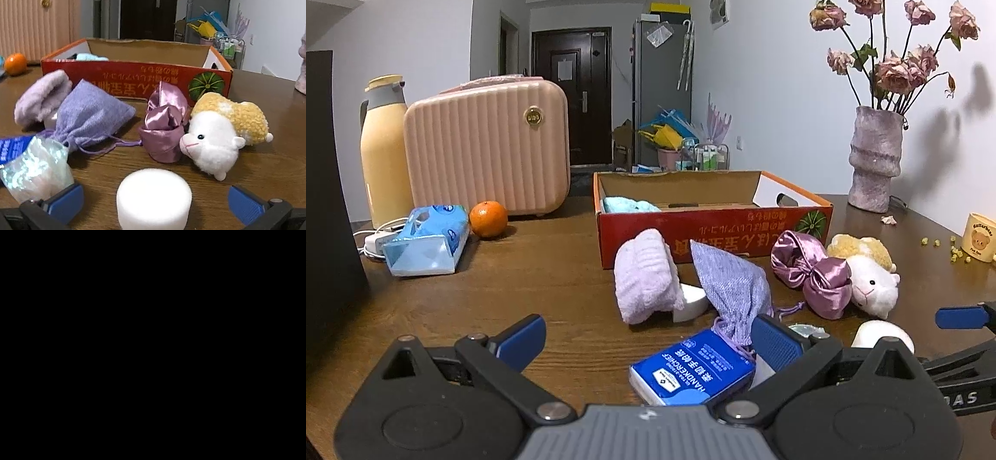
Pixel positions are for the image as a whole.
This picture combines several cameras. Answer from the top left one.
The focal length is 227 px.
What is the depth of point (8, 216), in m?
0.074
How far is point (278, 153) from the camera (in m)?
0.282
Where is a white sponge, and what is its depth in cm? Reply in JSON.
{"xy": [154, 206], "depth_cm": 16.0}
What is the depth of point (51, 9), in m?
0.461
